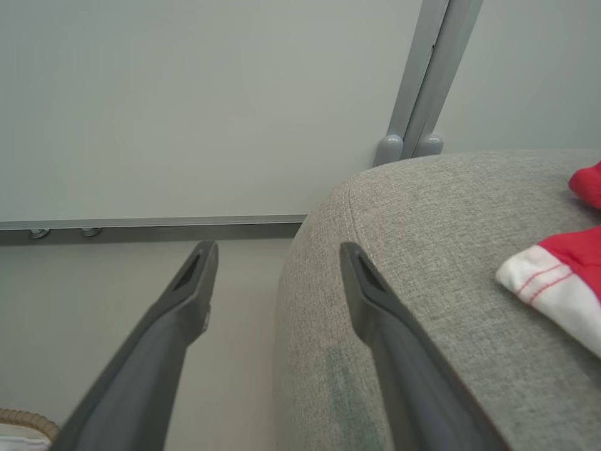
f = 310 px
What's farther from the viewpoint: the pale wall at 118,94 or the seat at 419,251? The pale wall
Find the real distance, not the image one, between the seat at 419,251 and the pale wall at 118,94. 0.424 metres
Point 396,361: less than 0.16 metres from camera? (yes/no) Yes
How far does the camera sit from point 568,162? 0.212 metres
